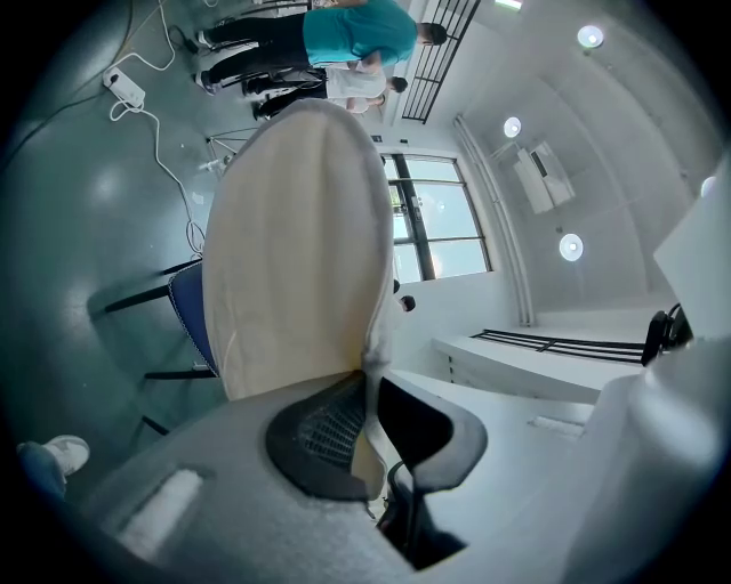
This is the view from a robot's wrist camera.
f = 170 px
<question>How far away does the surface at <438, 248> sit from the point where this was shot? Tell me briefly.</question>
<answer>Close to 353 cm.</answer>
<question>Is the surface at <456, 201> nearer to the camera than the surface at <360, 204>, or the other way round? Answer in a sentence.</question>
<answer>The surface at <360, 204> is nearer.</answer>
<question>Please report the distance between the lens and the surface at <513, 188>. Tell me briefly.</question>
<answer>Depth: 325 cm.</answer>
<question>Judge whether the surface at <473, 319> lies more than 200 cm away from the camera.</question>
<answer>Yes.</answer>
